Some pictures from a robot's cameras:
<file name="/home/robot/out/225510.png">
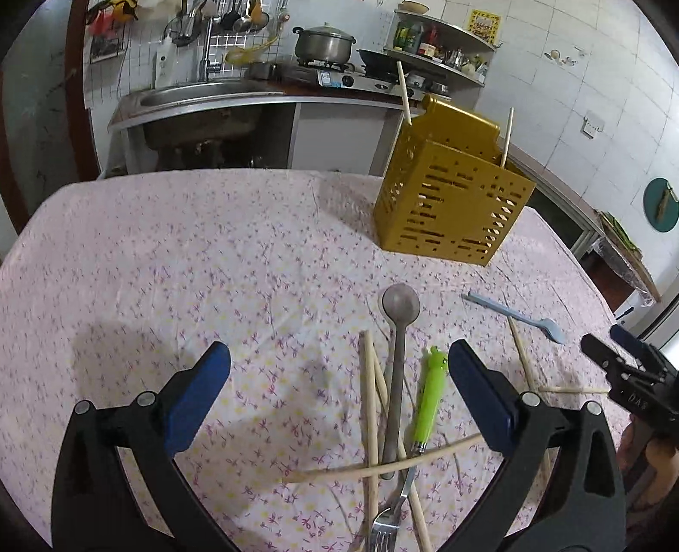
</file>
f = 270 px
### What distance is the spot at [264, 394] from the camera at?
158mm.

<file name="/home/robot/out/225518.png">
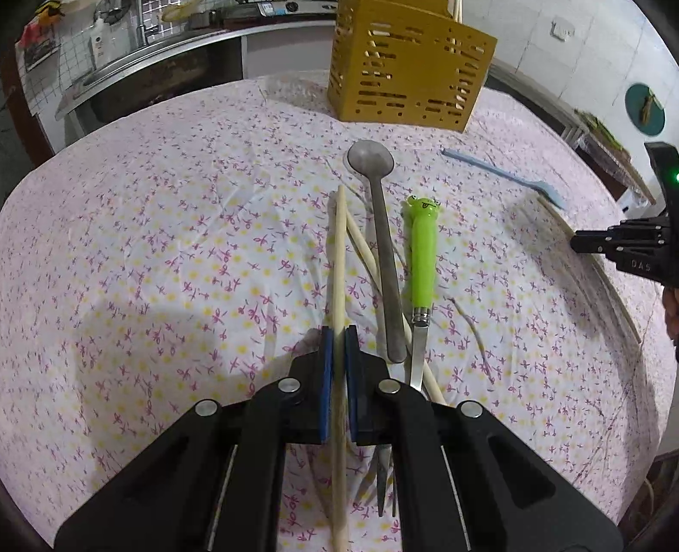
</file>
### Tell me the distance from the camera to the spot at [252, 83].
259mm.

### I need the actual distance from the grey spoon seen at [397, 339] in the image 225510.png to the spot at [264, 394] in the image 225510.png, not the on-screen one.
111mm.

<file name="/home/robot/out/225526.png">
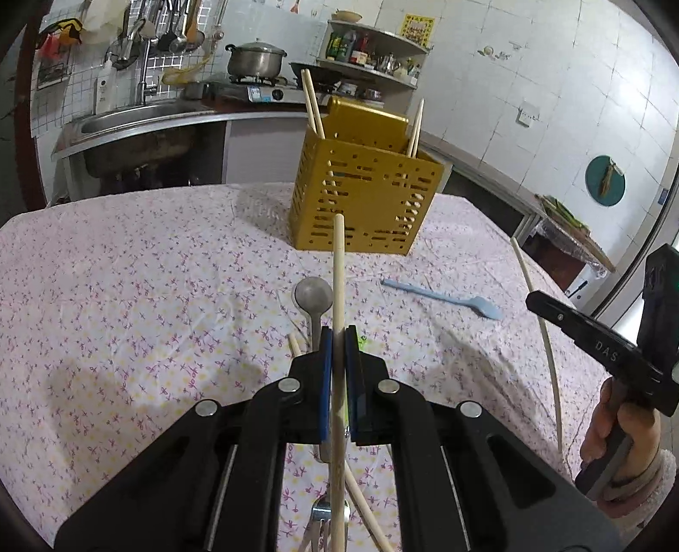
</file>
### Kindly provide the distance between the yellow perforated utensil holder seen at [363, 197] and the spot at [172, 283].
207mm.

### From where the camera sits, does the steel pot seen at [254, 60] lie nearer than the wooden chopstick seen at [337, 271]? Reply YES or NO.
NO.

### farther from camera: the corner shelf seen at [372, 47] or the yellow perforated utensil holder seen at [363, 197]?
The corner shelf.

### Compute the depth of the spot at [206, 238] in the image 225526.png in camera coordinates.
264mm.

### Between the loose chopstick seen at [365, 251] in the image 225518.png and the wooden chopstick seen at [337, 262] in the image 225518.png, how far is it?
17mm.

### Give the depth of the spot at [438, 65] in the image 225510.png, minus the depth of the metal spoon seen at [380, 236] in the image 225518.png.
1067mm.

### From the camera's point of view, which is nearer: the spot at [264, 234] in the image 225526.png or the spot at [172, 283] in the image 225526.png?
The spot at [172, 283] in the image 225526.png.

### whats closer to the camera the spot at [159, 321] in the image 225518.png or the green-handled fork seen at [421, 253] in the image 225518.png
The spot at [159, 321] in the image 225518.png.

